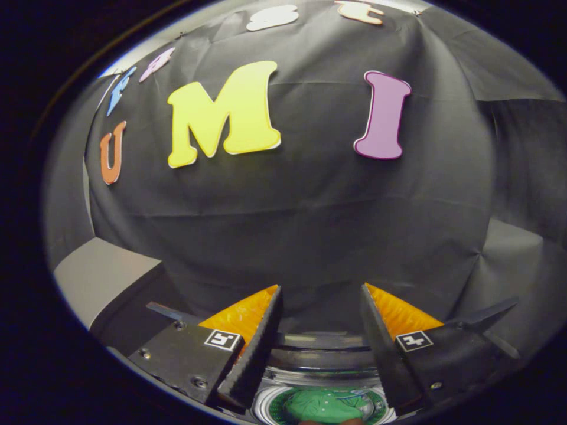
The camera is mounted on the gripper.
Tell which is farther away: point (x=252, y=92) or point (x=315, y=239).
point (x=315, y=239)
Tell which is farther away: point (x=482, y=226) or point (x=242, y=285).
point (x=242, y=285)
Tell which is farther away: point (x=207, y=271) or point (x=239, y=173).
point (x=207, y=271)
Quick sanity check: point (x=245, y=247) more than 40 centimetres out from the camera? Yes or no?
yes
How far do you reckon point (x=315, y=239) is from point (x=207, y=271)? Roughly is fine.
roughly 46 centimetres
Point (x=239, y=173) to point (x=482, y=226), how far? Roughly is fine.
roughly 71 centimetres
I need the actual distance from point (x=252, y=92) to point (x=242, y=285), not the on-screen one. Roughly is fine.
roughly 73 centimetres
